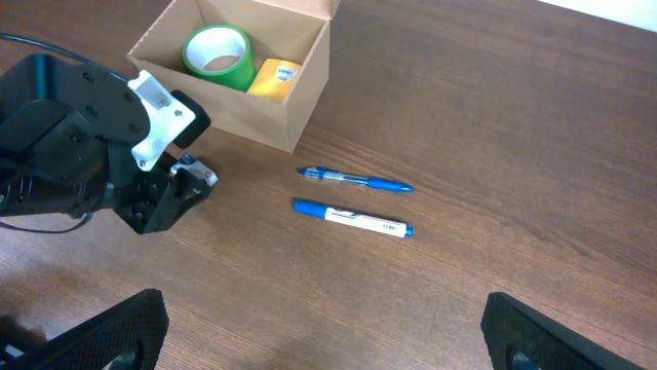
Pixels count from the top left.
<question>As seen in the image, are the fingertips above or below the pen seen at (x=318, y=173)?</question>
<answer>below</answer>
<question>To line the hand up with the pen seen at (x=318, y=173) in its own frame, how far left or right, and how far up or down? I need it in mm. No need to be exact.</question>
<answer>left by 11 millimetres, down by 89 millimetres</answer>
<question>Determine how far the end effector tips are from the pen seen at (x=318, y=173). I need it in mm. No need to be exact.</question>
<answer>323 millimetres</answer>
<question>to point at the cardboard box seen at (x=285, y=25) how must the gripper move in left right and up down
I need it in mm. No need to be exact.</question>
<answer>left by 54 millimetres, up by 80 millimetres</answer>
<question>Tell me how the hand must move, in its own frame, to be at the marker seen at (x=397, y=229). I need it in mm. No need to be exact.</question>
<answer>right by 81 millimetres, down by 134 millimetres, forward by 253 millimetres</answer>
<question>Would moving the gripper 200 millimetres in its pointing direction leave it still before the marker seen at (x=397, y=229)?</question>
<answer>yes</answer>
